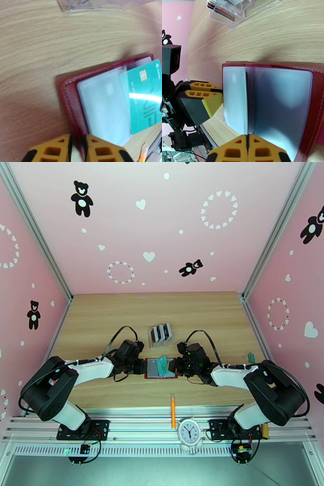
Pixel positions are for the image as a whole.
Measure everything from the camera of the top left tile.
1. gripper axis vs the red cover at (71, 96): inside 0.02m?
No
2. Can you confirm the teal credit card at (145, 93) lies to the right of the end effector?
Yes
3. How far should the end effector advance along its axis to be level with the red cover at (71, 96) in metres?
0.013m
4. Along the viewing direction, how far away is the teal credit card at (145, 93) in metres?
0.106m
